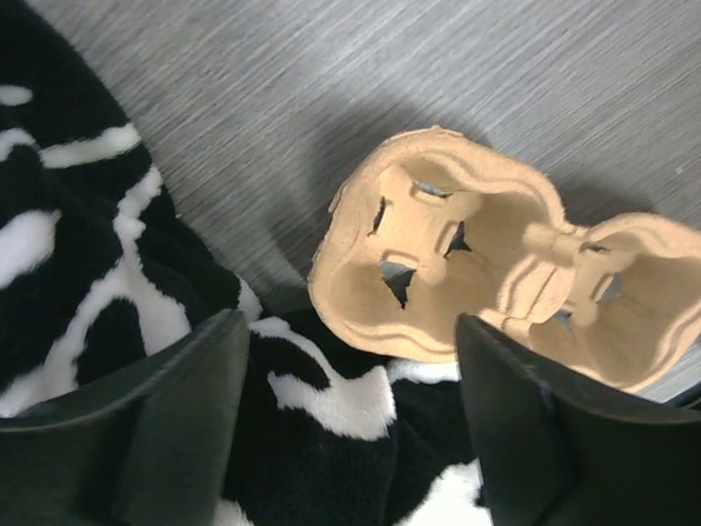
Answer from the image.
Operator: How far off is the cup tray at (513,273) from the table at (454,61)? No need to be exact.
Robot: Measured in 3D, the distance from the table at (454,61) to the cup tray at (513,273) is 99 millimetres.
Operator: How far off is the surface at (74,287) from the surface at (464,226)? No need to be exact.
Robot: Measured in 3D, the distance from the surface at (464,226) to the surface at (74,287) is 176 millimetres.
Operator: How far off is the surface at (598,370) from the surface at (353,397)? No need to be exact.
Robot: Measured in 3D, the distance from the surface at (353,397) to the surface at (598,370) is 150 millimetres.
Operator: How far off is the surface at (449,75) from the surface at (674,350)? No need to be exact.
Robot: Measured in 3D, the distance from the surface at (674,350) to the surface at (449,75) is 189 millimetres.
